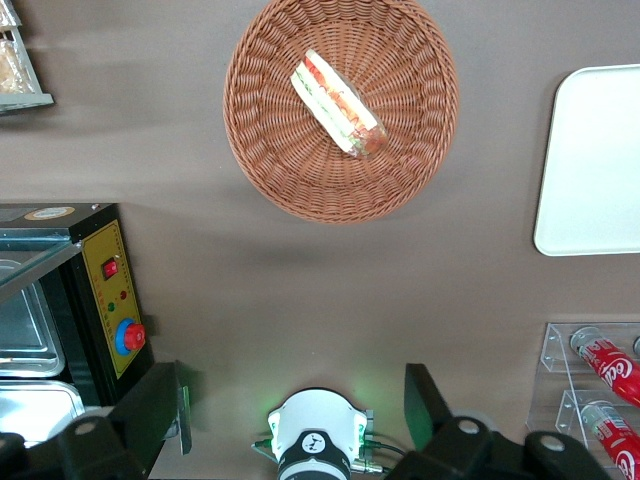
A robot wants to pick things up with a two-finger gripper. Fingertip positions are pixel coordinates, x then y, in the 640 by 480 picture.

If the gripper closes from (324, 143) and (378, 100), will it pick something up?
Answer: Yes

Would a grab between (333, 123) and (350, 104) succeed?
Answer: No

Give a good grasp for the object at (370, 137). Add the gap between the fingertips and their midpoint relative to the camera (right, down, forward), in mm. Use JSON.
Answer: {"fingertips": [[320, 137], [364, 89]], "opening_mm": 72, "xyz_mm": [22, -150, 444]}

